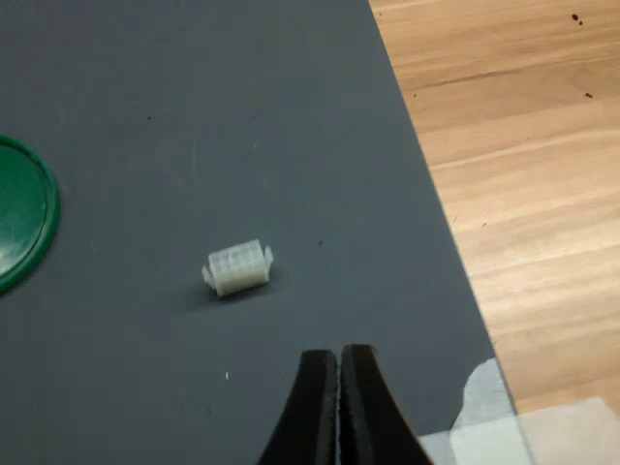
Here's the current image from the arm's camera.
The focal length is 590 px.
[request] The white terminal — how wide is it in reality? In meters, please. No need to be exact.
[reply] The real-world width of the white terminal is close to 0.02 m.
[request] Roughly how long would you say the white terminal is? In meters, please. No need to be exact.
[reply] Judging from the image, the white terminal is about 0.03 m long.
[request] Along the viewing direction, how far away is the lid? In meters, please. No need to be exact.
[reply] The camera sees the lid at a depth of 0.27 m.
